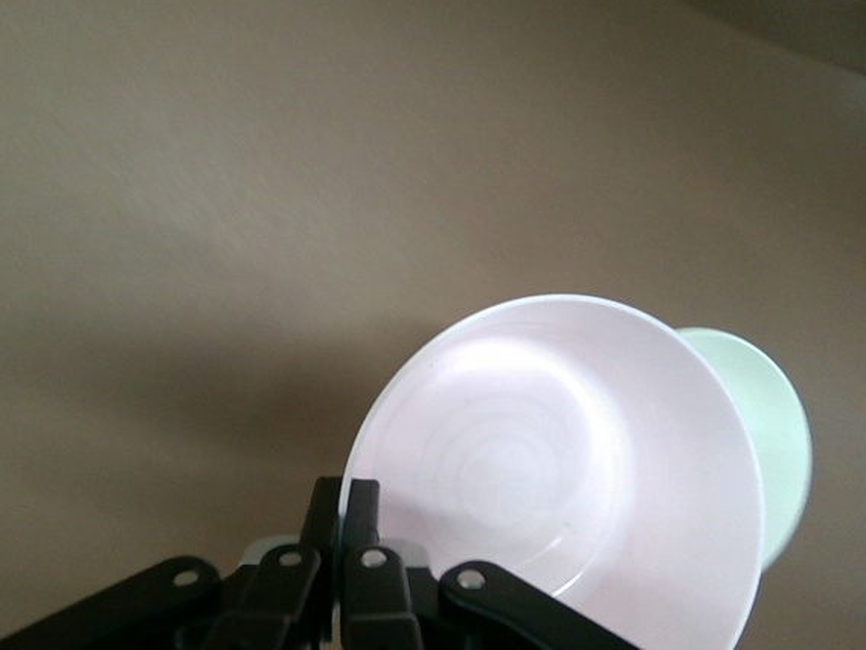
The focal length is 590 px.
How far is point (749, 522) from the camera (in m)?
0.155
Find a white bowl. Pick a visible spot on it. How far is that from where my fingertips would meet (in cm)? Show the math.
Where the fingertips would meet: pixel (345, 514), depth ≈ 16.4 cm
White bowl: pixel (558, 443), depth ≈ 18.7 cm
Ahead = object depth − fingertip depth = 18.7 − 16.4 = 2.3 cm
Right of the fingertips ≈ 6.6 cm
Down from the fingertips ≈ -1.4 cm
Distance = √(ahead² + right² + down²) = √(2.3² + 6.6² + (-1.4)²) = 7.1 cm
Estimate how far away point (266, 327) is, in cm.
26.3
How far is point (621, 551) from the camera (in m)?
0.179
